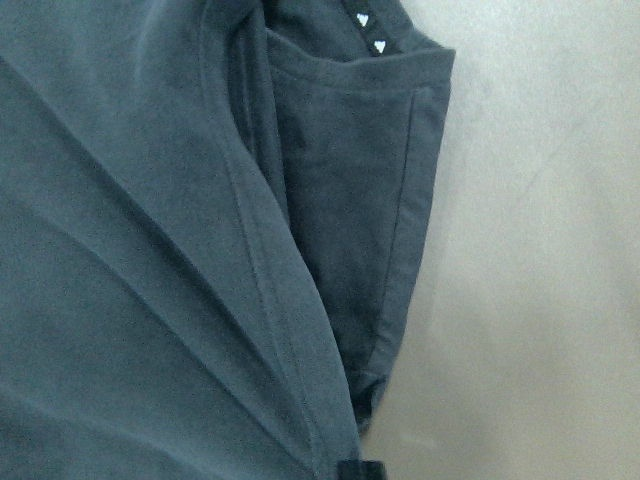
range to pixel x=112, y=375 (inches) ... 8
line length pixel x=401, y=304 to pixel x=221, y=224 (inches) ... 3
sensor-to-pixel x=221, y=224 distance (inches) ... 8
pixel x=435, y=55 distance from viewpoint (inches) ... 8
